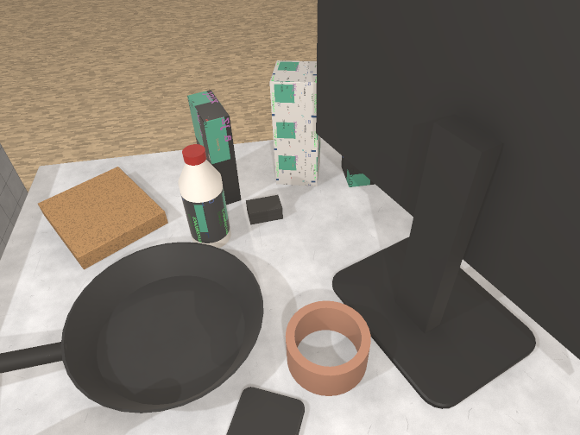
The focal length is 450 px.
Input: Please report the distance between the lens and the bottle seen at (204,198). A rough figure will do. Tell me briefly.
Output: About 0.61 metres from the camera.
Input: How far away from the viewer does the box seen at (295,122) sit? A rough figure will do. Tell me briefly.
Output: The box seen at (295,122) sits about 0.70 metres away.
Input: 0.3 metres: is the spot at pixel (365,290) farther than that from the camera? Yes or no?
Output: Yes.
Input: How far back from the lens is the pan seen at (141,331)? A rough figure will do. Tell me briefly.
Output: 0.58 metres, roughly.
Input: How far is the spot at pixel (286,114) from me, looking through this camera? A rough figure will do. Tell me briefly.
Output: I'd say 0.69 metres.
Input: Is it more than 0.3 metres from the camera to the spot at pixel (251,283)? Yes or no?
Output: Yes.
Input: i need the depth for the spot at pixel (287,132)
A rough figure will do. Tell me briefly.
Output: Close to 0.72 metres.
